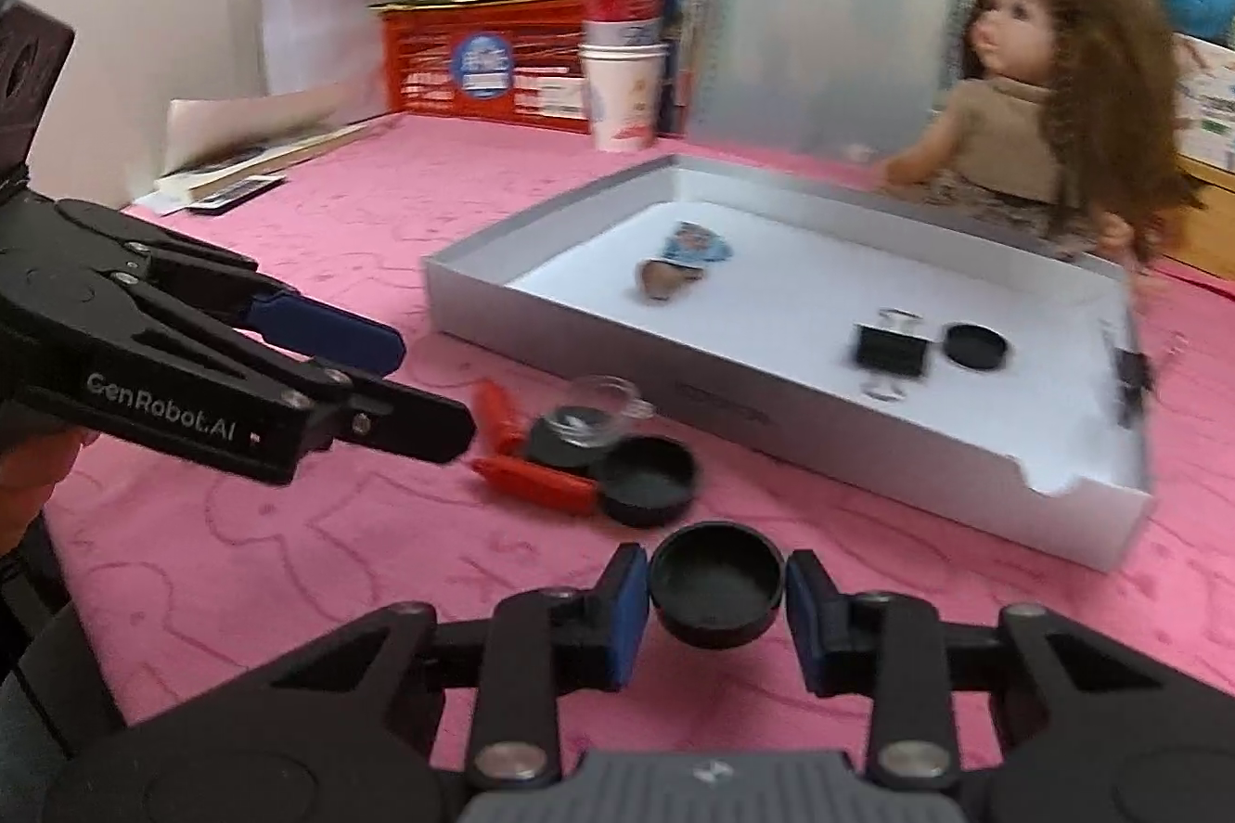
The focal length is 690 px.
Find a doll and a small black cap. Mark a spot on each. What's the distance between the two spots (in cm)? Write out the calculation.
Doll: pixel (1056, 142), depth ≈ 39.1 cm
Small black cap: pixel (649, 477), depth ≈ 22.2 cm
Gap across the image ≈ 31.0 cm
Depth gap = 39.1 − 22.2 = 16.9 cm
Distance = √(gap across the image² + depth gap²) = √(31.0² + 16.9²) = 35.3 cm
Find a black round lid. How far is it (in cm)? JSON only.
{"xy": [715, 577], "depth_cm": 15.9}
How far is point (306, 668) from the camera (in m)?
0.07
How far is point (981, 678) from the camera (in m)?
0.09
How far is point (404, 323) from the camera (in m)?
0.31
